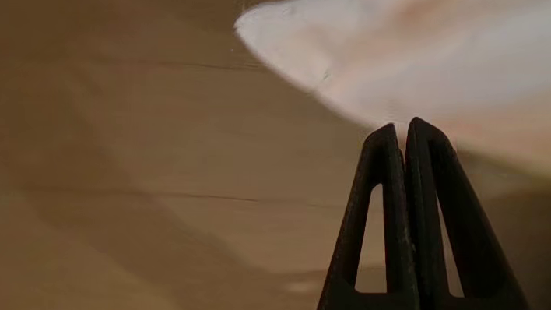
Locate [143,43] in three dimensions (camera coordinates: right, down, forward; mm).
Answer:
(-194, -169, 816)

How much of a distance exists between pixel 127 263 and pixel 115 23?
0.361 meters

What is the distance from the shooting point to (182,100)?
0.804m

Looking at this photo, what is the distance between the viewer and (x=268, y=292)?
0.774 meters

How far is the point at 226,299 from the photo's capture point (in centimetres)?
77.9

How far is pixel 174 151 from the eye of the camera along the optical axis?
31.30 inches

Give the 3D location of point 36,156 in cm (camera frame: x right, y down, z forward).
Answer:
(-34.2, 0.2, 80.7)

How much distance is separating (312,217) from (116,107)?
33.6 cm

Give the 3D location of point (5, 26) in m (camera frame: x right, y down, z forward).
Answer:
(-0.390, -0.190, 0.825)

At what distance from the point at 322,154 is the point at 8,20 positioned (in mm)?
504

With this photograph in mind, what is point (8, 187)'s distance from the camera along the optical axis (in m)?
0.806

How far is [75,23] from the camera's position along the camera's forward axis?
32.41 inches

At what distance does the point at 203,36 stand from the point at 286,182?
0.847 ft

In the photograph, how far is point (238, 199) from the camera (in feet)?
2.566

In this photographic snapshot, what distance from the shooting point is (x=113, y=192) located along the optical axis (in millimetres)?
797

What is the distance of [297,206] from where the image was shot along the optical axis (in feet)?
2.542

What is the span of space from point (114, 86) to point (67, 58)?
3.17 inches

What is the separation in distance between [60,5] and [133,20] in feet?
0.355
